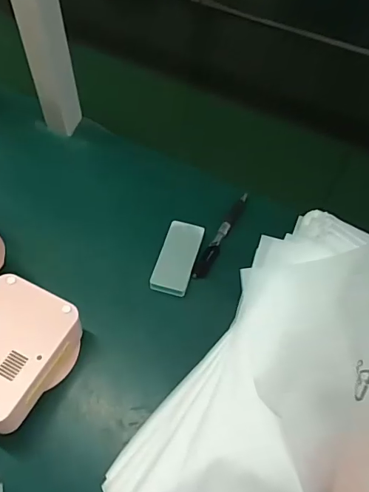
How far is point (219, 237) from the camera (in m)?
0.523
